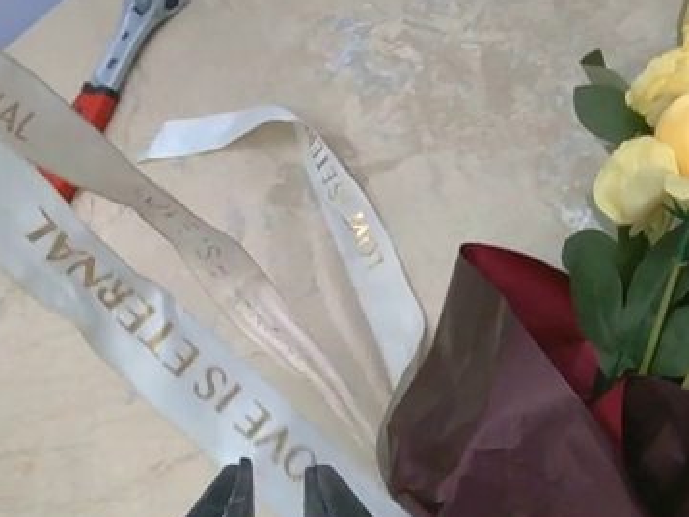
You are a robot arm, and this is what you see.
How far from the camera would you say the spot at column 535, row 128 is, in cm?
Answer: 38.2 cm
Find the depth of the spot at column 462, row 211. Answer in cm.
Answer: 38.3 cm
Farther one, the spot at column 85, row 37 or the spot at column 83, row 479?
Answer: the spot at column 85, row 37
Is the spot at column 417, row 132 more distant from the camera than 30 cm? Answer yes or no.
Answer: yes
Camera distance of the spot at column 56, row 350, in cm?
Answer: 48.2 cm
